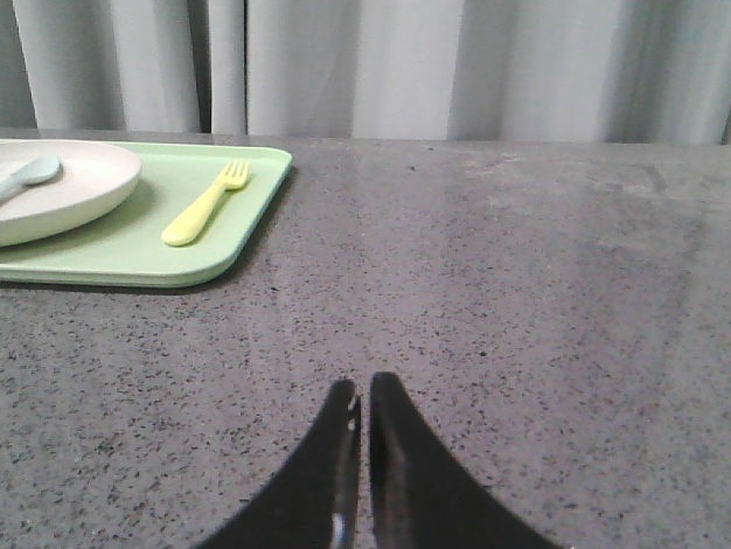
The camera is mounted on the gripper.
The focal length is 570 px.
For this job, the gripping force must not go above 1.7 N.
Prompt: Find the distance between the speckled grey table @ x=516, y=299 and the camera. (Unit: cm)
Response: 32.8 cm

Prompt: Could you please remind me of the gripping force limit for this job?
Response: The gripping force limit is 1.7 N.

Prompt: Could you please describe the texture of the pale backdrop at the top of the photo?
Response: Soft vertical folds

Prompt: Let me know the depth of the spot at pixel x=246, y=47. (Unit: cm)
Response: 62.4 cm

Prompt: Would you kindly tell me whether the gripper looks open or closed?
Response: The gripper looks closed or very nearly closed.

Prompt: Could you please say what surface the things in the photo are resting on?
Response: They are resting on a grey, speckled tabletop.

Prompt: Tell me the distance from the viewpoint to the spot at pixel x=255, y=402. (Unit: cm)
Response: 24.7 cm

